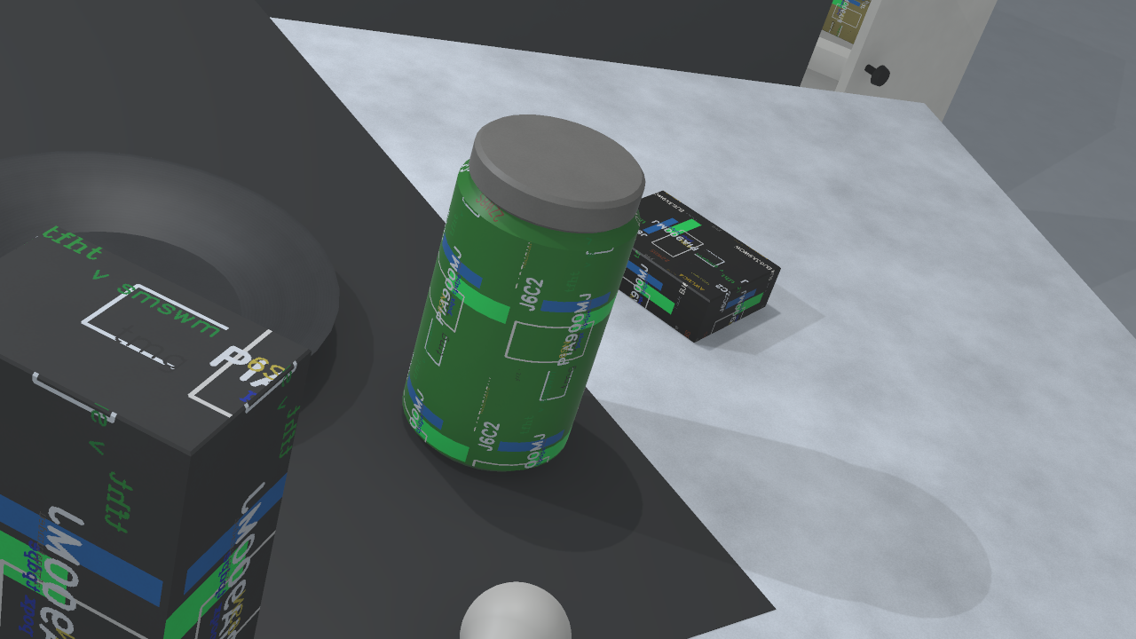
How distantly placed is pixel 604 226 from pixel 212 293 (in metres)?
0.219

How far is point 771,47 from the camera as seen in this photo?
4.342ft

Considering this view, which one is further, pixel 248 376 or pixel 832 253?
pixel 832 253

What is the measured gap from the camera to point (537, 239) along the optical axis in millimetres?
572

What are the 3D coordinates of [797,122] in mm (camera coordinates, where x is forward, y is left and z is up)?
(1048, -167, 143)

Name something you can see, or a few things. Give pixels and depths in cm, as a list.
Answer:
- box (693, 270): 78.0 cm

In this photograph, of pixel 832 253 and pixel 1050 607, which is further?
pixel 832 253

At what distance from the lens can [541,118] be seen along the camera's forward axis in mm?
617

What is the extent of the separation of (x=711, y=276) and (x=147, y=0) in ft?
1.393

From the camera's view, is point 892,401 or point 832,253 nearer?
point 892,401

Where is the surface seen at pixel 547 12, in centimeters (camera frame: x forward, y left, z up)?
(124.5, 1.8, 26.5)

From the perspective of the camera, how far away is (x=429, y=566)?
23.13 inches

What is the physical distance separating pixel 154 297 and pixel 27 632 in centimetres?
11.5

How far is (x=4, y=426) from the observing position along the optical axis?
1.358 ft

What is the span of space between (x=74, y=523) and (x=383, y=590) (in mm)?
172

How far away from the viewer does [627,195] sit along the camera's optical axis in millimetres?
580

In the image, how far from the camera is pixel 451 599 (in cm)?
57.6

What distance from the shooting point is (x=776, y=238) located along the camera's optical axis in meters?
0.895
